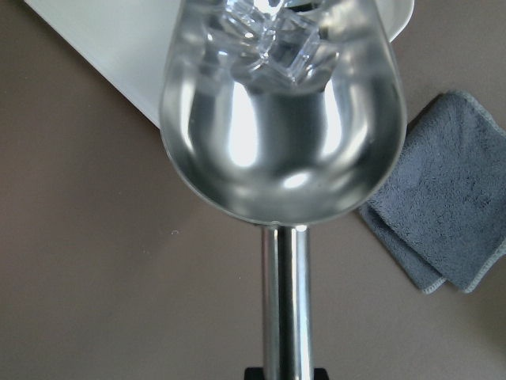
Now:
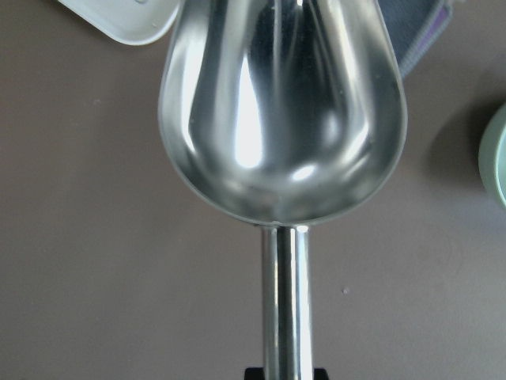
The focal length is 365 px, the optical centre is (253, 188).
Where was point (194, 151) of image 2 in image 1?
moved
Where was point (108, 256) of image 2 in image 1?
out of view
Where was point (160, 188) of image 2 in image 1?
[203, 314]
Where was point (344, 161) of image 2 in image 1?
moved
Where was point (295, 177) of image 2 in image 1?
moved
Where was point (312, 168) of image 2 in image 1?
moved
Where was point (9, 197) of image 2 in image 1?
[32, 309]
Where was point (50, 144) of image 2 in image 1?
[91, 254]
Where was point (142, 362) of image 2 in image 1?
out of view
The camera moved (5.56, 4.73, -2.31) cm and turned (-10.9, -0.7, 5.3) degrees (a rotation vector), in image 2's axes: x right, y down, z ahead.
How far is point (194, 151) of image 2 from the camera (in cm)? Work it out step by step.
Match in image 1: it moved, so can't triangulate
Depth by eye ≈ 14.0 cm
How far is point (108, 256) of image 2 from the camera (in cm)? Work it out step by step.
Match in image 1: out of view, so can't triangulate
Depth by eye ≈ 34.6 cm
